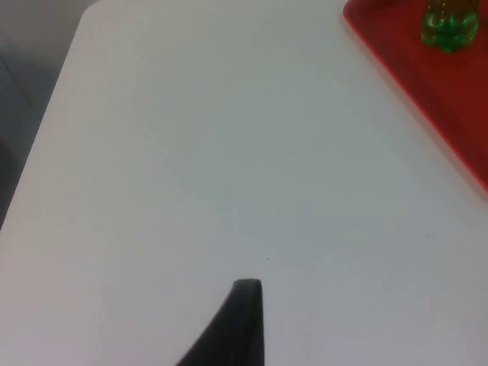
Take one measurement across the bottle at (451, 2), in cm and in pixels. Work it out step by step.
Physical span ≈ 5.3 cm
Endpoints: (428, 0), (479, 6)
Span in the image = √((479 − 428)² + (6 − 0)²) = 51 px
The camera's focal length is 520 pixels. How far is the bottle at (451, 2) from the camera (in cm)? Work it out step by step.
Depth = focal length × physical span / span in the image = 520 × 5.3 / 51 = 54.0 cm
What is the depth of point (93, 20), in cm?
72.7
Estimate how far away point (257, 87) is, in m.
0.597
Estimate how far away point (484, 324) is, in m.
0.393
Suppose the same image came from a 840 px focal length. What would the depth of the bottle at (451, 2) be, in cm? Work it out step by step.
Depth = focal length × physical span / span in the image = 840 × 5.3 / 51 = 87.3 cm
